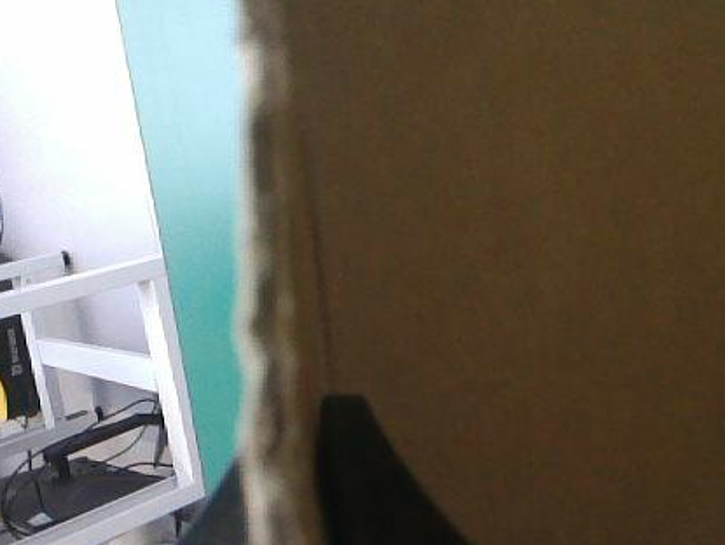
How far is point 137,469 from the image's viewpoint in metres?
2.363

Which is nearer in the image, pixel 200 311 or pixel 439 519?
pixel 439 519

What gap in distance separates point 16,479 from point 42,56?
48.42 inches

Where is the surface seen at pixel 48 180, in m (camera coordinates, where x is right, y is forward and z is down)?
(-1.002, 2.692, -0.293)

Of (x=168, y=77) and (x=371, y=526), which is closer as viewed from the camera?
(x=371, y=526)

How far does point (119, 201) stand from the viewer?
7.783 feet

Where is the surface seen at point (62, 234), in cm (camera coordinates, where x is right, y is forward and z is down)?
(-96.0, 270.7, -12.0)

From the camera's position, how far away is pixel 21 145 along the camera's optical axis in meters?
2.789

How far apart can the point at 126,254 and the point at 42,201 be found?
555 millimetres

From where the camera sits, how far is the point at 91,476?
87.93 inches

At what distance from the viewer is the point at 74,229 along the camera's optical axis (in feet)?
8.596

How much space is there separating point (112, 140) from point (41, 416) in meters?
1.125

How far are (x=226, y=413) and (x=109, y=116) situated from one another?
191.3cm

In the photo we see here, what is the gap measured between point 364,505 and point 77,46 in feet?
8.156

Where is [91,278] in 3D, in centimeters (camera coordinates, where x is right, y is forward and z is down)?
(-67.7, 212.5, 1.6)

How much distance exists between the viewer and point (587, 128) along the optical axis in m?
0.189

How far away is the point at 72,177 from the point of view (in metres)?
2.558

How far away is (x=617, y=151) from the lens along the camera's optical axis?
7.64 inches

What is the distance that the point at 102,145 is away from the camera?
237.3 cm

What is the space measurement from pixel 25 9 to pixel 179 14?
232.8 centimetres
